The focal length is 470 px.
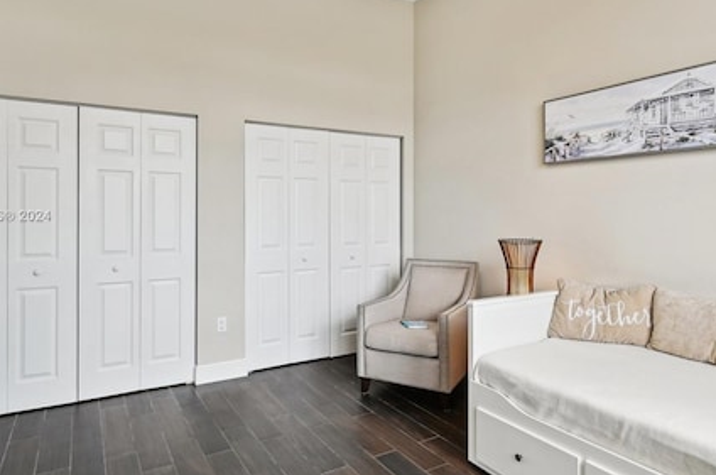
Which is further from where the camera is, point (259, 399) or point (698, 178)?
point (259, 399)

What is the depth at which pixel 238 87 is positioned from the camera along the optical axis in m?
3.57

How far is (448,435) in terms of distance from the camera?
269 cm

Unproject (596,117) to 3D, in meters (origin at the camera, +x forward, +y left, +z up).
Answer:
(2.72, -1.44, 0.72)

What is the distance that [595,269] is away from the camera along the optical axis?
9.12 ft

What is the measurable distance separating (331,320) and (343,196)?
108 centimetres

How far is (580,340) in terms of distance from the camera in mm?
2477

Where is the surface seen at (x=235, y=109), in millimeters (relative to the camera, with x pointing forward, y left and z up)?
(3560, 931, 986)

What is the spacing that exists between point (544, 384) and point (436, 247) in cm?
224

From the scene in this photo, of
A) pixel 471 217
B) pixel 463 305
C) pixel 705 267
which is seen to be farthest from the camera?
pixel 471 217

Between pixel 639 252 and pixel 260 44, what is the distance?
305cm

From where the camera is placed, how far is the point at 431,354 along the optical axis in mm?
2979

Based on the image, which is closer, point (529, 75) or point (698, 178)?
point (698, 178)

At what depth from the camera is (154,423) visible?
2.89m

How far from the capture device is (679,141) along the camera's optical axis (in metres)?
2.34

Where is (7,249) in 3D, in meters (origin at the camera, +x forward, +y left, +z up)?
(2.95, 2.15, -0.07)

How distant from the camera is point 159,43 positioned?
329cm

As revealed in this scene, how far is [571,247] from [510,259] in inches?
15.9

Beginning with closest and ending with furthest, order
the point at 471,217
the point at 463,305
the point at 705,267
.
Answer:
the point at 705,267
the point at 463,305
the point at 471,217

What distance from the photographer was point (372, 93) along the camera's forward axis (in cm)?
417

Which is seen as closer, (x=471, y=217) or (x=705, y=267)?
(x=705, y=267)

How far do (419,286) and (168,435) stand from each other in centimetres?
201

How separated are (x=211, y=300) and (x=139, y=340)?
542 millimetres
